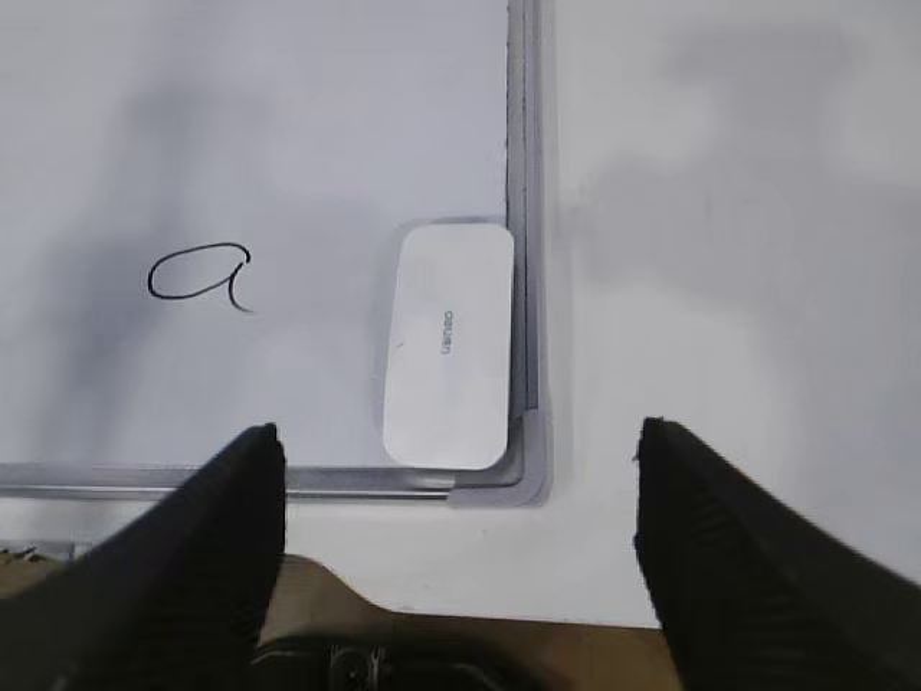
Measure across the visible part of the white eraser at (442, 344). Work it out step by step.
Real span ≈ 6.1 cm
Opposite edges: (390, 343), (509, 347)
Span in the image = sqrt((509 - 390)^2 + (347 - 343)^2) = 119 px
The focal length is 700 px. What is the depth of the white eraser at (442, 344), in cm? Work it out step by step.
Distance from the camera = focal length * real span / span in the image = 700 * 6.1 / 119 = 35.9 cm
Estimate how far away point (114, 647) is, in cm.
6.4
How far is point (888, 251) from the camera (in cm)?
37.2
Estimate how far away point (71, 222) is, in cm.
46.5
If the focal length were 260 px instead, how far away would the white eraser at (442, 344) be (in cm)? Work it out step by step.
Distance from the camera = focal length * real span / span in the image = 260 * 6.1 / 119 = 13.3 cm
